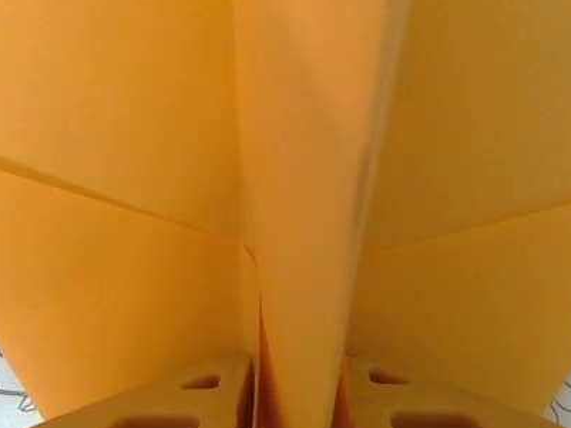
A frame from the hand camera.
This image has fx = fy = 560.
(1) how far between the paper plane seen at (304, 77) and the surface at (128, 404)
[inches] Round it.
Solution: Somewhere around 2 in.
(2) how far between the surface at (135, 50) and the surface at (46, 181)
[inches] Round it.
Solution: Somewhere around 1 in.
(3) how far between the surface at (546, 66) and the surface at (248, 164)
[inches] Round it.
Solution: Somewhere around 2 in.
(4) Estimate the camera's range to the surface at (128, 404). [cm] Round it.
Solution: Its depth is about 7 cm.
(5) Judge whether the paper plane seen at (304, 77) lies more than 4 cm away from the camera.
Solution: Yes.
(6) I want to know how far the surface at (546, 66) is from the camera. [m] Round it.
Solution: Approximately 0.08 m.
